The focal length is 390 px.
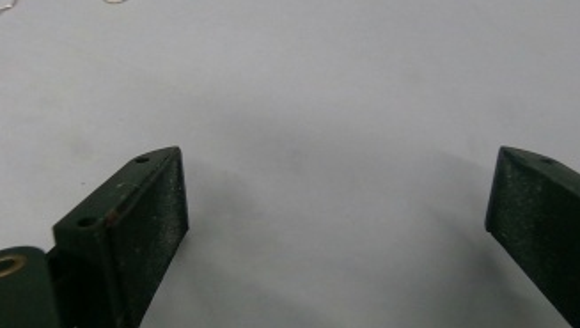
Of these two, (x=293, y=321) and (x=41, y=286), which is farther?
(x=293, y=321)

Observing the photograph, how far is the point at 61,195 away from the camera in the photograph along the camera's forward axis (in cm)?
11.0

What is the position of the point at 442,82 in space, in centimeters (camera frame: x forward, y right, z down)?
(13.3, 5.4, -2.9)

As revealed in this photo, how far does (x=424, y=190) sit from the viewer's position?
0.113 meters

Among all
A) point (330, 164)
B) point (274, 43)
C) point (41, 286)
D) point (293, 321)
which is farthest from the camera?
point (274, 43)

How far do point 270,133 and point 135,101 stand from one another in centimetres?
4.5

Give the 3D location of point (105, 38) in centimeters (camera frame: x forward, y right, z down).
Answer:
(13.8, -6.6, -4.5)

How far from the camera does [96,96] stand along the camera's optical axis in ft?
0.414

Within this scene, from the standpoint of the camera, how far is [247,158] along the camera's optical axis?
0.383ft

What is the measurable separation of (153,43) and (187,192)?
0.061 m

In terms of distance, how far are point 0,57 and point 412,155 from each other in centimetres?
14.2

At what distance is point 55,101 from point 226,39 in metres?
0.059

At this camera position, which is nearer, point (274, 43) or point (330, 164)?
point (330, 164)

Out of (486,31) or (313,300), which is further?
(486,31)

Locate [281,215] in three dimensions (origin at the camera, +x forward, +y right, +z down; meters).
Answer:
(0.108, -0.002, 0.014)

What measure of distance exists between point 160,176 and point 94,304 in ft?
0.088

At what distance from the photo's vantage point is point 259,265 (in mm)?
102

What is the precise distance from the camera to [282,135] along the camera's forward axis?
12.1 cm

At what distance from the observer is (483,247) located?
10.5 cm

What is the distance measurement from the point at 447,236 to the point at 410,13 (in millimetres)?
90

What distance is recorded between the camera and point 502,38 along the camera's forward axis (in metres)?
0.144

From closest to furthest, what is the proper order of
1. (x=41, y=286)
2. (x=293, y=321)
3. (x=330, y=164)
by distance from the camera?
1. (x=41, y=286)
2. (x=293, y=321)
3. (x=330, y=164)

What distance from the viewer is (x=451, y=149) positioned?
12.0 centimetres
